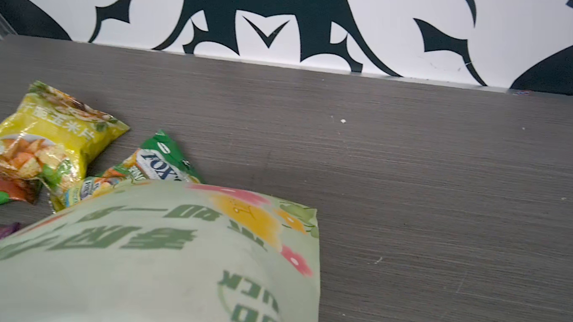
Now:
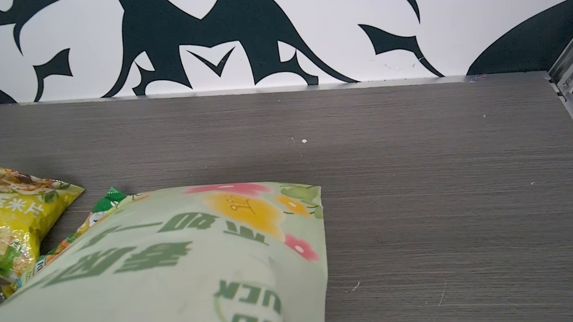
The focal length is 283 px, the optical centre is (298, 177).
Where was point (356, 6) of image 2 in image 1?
[415, 0]
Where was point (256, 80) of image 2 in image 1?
[302, 58]
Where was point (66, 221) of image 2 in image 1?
[111, 153]
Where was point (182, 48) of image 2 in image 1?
[238, 13]
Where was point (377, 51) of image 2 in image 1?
[426, 49]
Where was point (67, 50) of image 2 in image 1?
out of view
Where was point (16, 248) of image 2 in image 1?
[66, 166]
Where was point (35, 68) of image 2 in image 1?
[97, 9]
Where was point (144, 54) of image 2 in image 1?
[201, 13]
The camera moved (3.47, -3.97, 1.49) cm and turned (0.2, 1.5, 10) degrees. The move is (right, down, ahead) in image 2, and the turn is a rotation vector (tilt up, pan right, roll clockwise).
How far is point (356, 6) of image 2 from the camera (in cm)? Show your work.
Match in image 1: (415, 0)
Lens distortion: small, but non-square pixels can throw off triangulation
Depth ≈ 42.2 cm
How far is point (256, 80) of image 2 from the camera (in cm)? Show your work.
Match in image 1: (302, 58)
Lens distortion: small, but non-square pixels can throw off triangulation
Depth ≈ 52.6 cm
